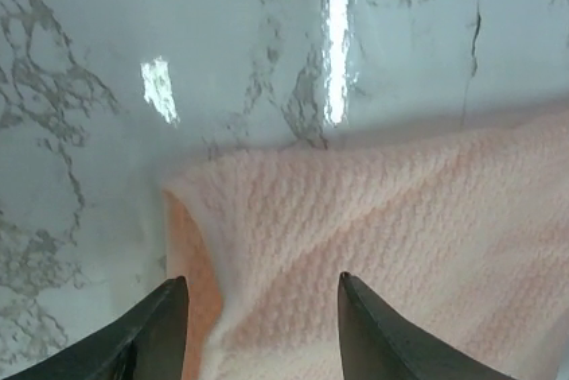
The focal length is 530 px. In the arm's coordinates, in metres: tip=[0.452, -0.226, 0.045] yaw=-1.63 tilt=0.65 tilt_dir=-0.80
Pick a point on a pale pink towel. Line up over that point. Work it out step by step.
Pale pink towel: at (480, 232)
Where the gripper would land: (243, 270)
Error right in the image ≈ 0.114 m
Error up in the image ≈ -0.016 m, ignoring height (the point only appears above the landing spot because of the viewpoint)
Image right, in the arm's axes = (cos(yaw), sin(yaw)) = (cos(-1.63), sin(-1.63)) = (-0.059, -0.998)
Image up, in the arm's axes = (-sin(yaw), cos(yaw)) = (0.998, -0.059)
Move = error right × image right + error up × image up = 0.114 × (-0.059, -0.998) + (-0.016) × (0.998, -0.059) = (-0.023, -0.113) m
New position = tip + move = (0.452, -0.226) + (-0.023, -0.113) = (0.429, -0.339) m
Length of the move = √((-0.023)² + (-0.113)²) = 0.115 m
Lined up before moving (within 0.02 m)? 0.115 ≥ 0.02, so no
